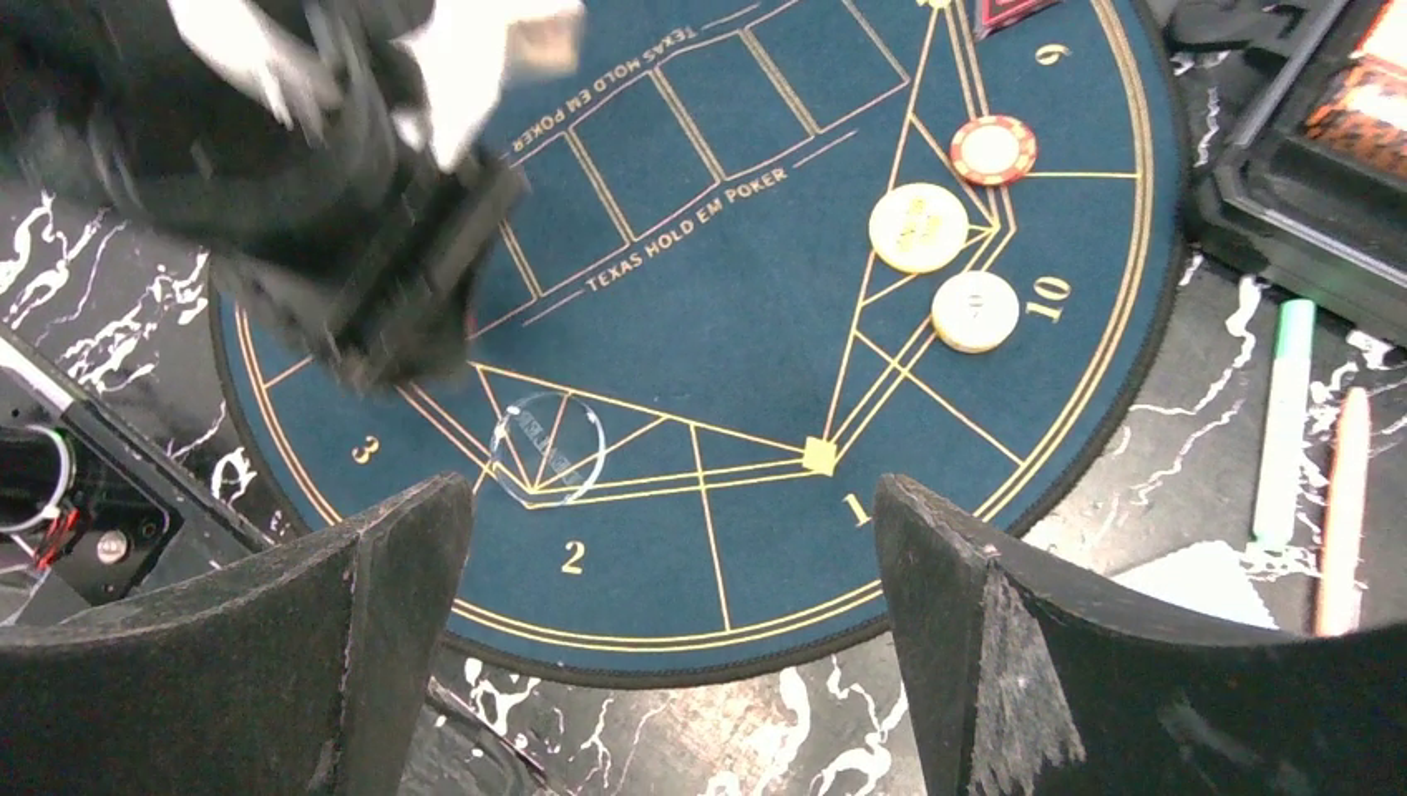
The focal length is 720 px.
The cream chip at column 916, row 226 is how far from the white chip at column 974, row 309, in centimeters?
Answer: roughly 5.8cm
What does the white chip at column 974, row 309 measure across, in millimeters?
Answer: 44mm or so.
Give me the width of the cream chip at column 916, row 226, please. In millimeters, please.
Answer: I'd estimate 52mm.
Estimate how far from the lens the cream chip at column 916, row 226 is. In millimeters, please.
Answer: 386mm, roughly.
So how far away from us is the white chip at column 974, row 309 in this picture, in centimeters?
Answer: Maybe 36.3cm.
